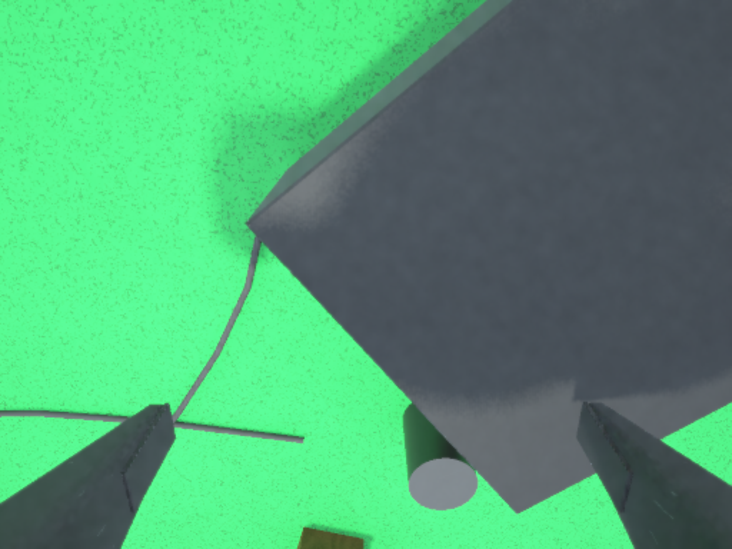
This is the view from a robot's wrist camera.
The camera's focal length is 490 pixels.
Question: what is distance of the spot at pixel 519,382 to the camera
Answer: 14.1 centimetres

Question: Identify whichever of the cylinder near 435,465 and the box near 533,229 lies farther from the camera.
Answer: the cylinder

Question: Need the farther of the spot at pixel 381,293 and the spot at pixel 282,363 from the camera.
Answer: the spot at pixel 282,363

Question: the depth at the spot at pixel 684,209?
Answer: 12.0 centimetres

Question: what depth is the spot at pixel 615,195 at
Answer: 11.9 centimetres

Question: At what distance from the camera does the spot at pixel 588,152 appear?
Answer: 11.5 centimetres

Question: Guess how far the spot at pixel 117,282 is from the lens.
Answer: 20.7 centimetres

